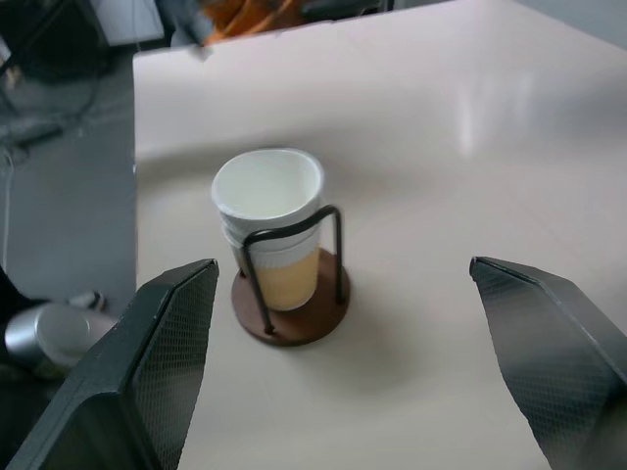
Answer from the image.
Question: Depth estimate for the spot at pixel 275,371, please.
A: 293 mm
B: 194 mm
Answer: A: 293 mm

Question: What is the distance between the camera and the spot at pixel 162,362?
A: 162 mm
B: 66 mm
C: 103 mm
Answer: B: 66 mm

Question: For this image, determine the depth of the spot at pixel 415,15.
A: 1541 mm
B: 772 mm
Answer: B: 772 mm

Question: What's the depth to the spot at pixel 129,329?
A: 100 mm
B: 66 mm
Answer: B: 66 mm

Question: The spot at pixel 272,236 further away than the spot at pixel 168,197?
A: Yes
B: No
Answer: B: No

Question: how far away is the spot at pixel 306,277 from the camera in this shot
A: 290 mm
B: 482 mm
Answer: A: 290 mm

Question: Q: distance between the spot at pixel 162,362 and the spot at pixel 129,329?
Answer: 8 mm

